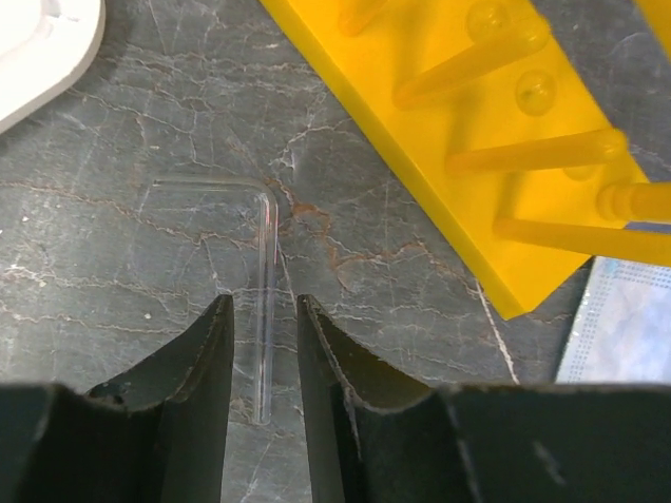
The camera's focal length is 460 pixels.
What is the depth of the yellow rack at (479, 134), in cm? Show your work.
Physical size ≈ 7.6 cm
Opposite edges: (405, 185), (568, 60)
Size in pixels = √((568 − 405)² + (185 − 60)²) = 205 px
Distance = focal length × physical size ÷ size in pixels = 460 × 7.6 ÷ 205 = 17.1 cm
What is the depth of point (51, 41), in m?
0.150
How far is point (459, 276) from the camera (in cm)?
19.0
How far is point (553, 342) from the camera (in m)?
0.199
